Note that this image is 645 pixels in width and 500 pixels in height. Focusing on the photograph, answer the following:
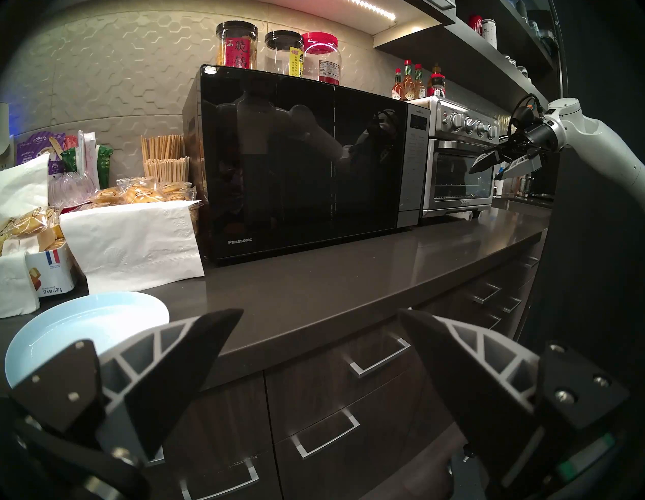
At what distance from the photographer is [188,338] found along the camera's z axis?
0.258 feet

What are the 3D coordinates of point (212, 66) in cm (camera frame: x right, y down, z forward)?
(-15.4, -25.7, 30.6)

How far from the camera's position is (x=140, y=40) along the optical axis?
0.48 metres

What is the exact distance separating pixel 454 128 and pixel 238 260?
64.3 cm

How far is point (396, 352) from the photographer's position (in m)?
0.41

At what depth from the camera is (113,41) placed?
445 mm

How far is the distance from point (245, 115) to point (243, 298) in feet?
0.87

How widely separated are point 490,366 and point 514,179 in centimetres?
223.5

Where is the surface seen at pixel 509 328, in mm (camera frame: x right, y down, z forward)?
(678, 287, 815)

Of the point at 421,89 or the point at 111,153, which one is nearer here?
the point at 111,153

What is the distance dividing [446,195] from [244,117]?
23.07 inches

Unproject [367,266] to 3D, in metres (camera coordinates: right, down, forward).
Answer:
(0.078, 0.029, 0.420)

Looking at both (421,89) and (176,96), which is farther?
(421,89)

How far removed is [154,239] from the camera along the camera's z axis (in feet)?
1.04

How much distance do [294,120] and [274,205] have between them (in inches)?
5.66

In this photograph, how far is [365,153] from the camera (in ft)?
1.61

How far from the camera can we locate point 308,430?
34.8 cm

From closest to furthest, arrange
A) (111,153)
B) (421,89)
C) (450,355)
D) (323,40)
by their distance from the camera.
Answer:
1. (450,355)
2. (111,153)
3. (323,40)
4. (421,89)

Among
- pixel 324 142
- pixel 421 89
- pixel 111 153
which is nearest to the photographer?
pixel 324 142

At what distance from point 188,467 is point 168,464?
0.03m

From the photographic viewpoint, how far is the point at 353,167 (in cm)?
48.6

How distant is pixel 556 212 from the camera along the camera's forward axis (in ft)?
2.35

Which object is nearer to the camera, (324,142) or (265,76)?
(265,76)
